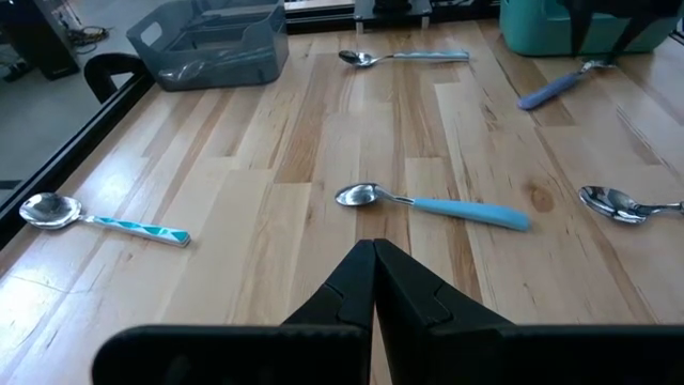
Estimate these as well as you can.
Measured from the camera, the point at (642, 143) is 31.6 cm away.
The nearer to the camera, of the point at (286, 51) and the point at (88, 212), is the point at (88, 212).
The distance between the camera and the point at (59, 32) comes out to 277.6 cm.
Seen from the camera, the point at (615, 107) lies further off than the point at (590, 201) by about 8.9 cm.
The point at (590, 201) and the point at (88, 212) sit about 44.7 cm from each other.
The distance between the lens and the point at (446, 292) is 7.0 cm.
